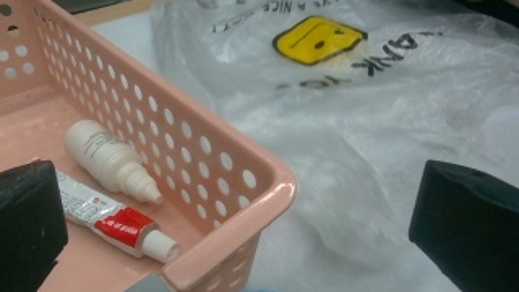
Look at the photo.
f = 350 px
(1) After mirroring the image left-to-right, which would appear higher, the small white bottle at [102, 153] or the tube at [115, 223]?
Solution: the small white bottle
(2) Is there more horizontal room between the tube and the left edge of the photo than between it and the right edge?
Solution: no
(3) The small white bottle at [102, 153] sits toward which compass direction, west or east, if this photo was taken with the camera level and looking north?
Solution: west
